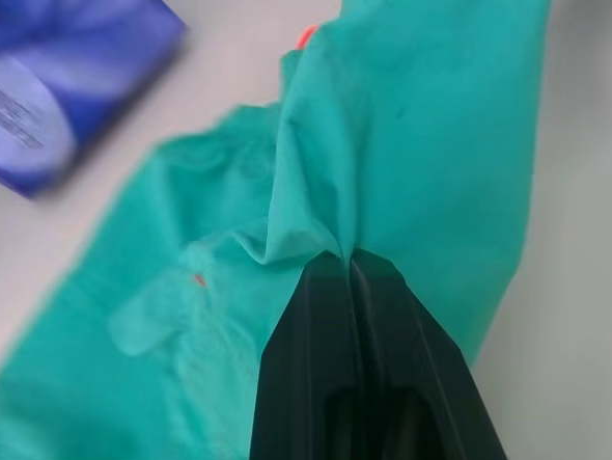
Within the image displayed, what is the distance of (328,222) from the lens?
3.95 inches

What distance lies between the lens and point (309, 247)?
0.342 feet

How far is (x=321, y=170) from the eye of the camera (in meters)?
0.108

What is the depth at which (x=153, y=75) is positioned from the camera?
41.7cm

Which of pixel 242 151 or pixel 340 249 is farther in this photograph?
pixel 242 151

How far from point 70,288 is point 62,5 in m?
0.278

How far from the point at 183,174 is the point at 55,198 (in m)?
0.236

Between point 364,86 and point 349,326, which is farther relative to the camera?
point 364,86

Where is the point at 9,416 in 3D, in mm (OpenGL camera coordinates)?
(-144, -91, -199)

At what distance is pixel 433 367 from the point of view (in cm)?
6.1

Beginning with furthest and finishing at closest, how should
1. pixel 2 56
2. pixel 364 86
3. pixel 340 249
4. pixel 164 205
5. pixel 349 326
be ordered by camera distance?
pixel 2 56
pixel 164 205
pixel 364 86
pixel 340 249
pixel 349 326

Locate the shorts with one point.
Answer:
(415, 132)

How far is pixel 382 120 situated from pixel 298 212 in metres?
0.044

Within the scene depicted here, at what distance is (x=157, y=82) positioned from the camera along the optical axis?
43.9 cm

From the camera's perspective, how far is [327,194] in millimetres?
105

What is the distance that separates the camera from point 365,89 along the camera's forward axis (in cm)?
12.6

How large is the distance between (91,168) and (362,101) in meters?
0.361

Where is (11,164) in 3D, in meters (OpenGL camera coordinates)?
(-0.253, 0.056, -0.350)
